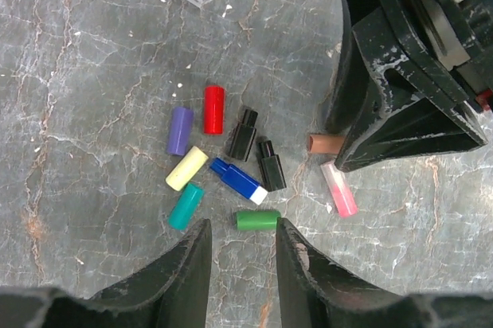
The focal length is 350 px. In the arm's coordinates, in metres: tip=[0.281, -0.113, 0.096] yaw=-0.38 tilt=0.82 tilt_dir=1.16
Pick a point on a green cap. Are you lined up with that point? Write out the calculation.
Green cap: at (260, 220)
Going straight down, the gripper lands at: (239, 202)
Offset right in the picture ≈ 0.014 m
Offset up in the picture ≈ -0.011 m
Picture right, in the arm's axes = (cos(yaw), sin(yaw)) = (cos(-0.38), sin(-0.38)) = (0.929, -0.371)
Picture up, in the arm's axes = (-sin(yaw), cos(yaw)) = (0.371, 0.929)
Move = offset right × picture right + offset up × picture up = 0.014 × (0.929, -0.371) + (-0.011) × (0.371, 0.929) = (0.009, -0.015) m
New position = tip + move = (0.281, -0.113) + (0.009, -0.015) = (0.290, -0.128) m
Distance to move = √(0.009² + (-0.015)²) = 0.017 m
Lined up (within 0.02 m)? 0.017 < 0.02, so yes
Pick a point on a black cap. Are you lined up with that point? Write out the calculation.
Black cap: at (268, 158)
Going straight down, the gripper lands at: (239, 202)
Offset right in the picture ≈ 0.019 m
Offset up in the picture ≈ 0.030 m
Picture right, in the arm's axes = (cos(yaw), sin(yaw)) = (cos(-0.38), sin(-0.38)) = (0.929, -0.371)
Picture up, in the arm's axes = (-sin(yaw), cos(yaw)) = (0.371, 0.929)
Move = offset right × picture right + offset up × picture up = 0.019 × (0.929, -0.371) + 0.030 × (0.371, 0.929) = (0.029, 0.021) m
New position = tip + move = (0.281, -0.113) + (0.029, 0.021) = (0.310, -0.092) m
Distance to move = √(0.029² + 0.021²) = 0.036 m
Lined up (within 0.02 m)? 0.036 ≥ 0.02, so no
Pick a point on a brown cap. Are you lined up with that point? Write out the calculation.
Brown cap: at (325, 144)
Going straight down, the gripper lands at: (239, 202)
Offset right in the picture ≈ 0.057 m
Offset up in the picture ≈ 0.040 m
Picture right, in the arm's axes = (cos(yaw), sin(yaw)) = (cos(-0.38), sin(-0.38)) = (0.929, -0.371)
Picture up, in the arm's axes = (-sin(yaw), cos(yaw)) = (0.371, 0.929)
Move = offset right × picture right + offset up × picture up = 0.057 × (0.929, -0.371) + 0.040 × (0.371, 0.929) = (0.068, 0.016) m
New position = tip + move = (0.281, -0.113) + (0.068, 0.016) = (0.349, -0.097) m
Distance to move = √(0.068² + 0.016²) = 0.070 m
Lined up (within 0.02 m)? 0.070 ≥ 0.02, so no
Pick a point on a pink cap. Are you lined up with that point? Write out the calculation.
Pink cap: at (346, 206)
Going straight down, the gripper lands at: (239, 202)
Offset right in the picture ≈ 0.073 m
Offset up in the picture ≈ -0.003 m
Picture right, in the arm's axes = (cos(yaw), sin(yaw)) = (cos(-0.38), sin(-0.38)) = (0.929, -0.371)
Picture up, in the arm's axes = (-sin(yaw), cos(yaw)) = (0.371, 0.929)
Move = offset right × picture right + offset up × picture up = 0.073 × (0.929, -0.371) + (-0.003) × (0.371, 0.929) = (0.067, -0.030) m
New position = tip + move = (0.281, -0.113) + (0.067, -0.030) = (0.348, -0.143) m
Distance to move = √(0.067² + (-0.030)²) = 0.073 m
Lined up (within 0.02 m)? 0.073 ≥ 0.02, so no
